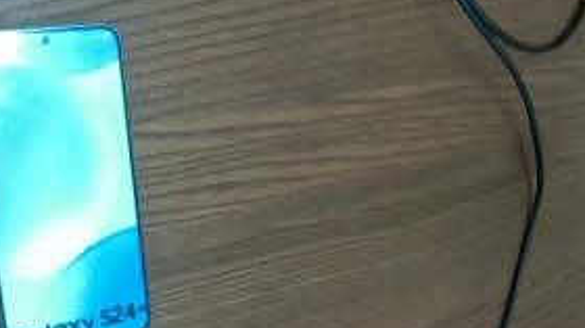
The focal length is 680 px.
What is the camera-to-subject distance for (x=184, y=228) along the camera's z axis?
363 mm

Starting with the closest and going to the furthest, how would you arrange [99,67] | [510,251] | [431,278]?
1. [99,67]
2. [431,278]
3. [510,251]

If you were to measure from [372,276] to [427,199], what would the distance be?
66 mm

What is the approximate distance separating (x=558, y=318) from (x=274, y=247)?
28.6 cm

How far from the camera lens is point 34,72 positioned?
299mm

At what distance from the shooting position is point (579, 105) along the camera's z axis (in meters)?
0.562

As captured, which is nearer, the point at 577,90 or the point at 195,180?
the point at 195,180

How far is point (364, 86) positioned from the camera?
43.0 cm

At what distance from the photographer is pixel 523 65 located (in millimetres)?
520

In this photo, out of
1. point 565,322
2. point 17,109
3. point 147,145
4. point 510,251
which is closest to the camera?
point 17,109

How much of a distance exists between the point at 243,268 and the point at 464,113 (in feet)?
0.648

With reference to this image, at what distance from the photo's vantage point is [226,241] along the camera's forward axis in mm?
380

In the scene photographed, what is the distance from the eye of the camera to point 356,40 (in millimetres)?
424

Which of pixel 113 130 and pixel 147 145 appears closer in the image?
pixel 113 130

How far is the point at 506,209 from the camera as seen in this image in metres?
0.522

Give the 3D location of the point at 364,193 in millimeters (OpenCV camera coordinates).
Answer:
(43, 18, 437)

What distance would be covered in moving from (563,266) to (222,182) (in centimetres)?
32.0

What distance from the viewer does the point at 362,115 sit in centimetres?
43.2

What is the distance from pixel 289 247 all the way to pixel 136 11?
6.42 inches

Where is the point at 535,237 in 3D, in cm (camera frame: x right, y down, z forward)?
(17.9, 5.5, 54.4)

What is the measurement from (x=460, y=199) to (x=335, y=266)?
115 mm

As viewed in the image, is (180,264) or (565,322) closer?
(180,264)

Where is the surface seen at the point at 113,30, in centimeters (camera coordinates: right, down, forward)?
(-8.7, -6.5, 32.0)
